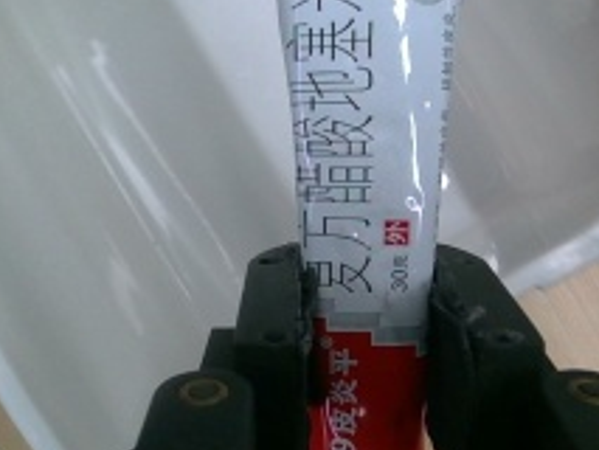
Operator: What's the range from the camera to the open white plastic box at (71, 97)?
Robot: Close to 0.28 meters.
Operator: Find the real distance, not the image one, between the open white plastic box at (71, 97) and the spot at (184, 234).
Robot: Straight line: 0.08 meters.
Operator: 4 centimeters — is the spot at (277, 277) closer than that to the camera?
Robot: nope
